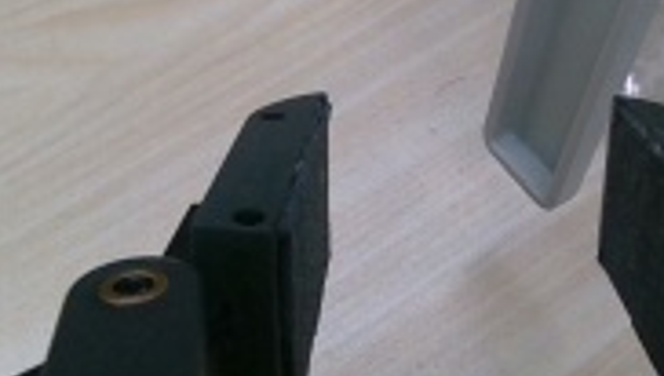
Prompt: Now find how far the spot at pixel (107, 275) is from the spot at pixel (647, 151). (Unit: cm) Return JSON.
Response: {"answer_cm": 6.3}

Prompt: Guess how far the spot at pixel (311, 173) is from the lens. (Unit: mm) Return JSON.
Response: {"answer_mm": 99}

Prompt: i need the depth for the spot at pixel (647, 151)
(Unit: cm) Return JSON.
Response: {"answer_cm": 9.3}

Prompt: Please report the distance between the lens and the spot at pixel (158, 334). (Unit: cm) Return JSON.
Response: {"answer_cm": 7.1}

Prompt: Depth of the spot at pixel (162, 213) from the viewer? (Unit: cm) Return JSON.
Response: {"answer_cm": 17.9}

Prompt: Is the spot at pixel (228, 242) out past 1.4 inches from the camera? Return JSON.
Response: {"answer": true}

